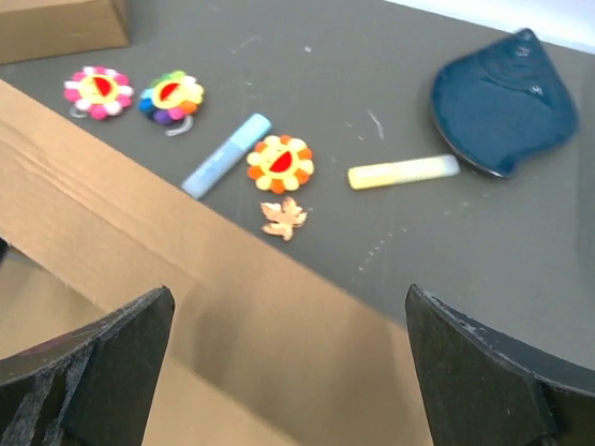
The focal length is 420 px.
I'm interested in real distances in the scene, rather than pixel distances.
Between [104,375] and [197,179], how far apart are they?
0.356m

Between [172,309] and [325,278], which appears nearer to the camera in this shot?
[172,309]

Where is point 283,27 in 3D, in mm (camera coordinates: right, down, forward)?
(-18, -250, 545)

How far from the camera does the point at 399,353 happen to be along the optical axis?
5.71 inches

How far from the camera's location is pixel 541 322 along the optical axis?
1.295ft

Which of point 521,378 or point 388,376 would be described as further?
point 388,376

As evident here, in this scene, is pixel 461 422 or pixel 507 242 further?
pixel 507 242

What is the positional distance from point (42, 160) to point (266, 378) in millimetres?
134

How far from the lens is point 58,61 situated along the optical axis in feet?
1.677

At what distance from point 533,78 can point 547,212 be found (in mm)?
164

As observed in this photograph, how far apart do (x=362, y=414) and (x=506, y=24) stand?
1.939ft

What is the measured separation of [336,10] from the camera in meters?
0.561

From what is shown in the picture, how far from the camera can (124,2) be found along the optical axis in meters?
0.531

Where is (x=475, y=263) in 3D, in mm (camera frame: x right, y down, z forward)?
(178, 40, 418)

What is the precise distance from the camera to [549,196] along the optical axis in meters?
0.452

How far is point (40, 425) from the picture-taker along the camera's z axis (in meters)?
0.070

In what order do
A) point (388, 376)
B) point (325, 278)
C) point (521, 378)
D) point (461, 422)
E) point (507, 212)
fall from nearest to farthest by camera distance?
point (521, 378)
point (461, 422)
point (388, 376)
point (325, 278)
point (507, 212)

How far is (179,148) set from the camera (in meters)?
0.464

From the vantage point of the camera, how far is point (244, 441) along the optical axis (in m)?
0.345

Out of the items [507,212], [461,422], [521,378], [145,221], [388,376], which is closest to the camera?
[521,378]

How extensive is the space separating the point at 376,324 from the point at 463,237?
12.44 inches

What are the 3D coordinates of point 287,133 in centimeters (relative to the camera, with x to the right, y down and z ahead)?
(-1.1, -10.0, 47.6)

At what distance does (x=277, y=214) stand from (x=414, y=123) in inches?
7.75
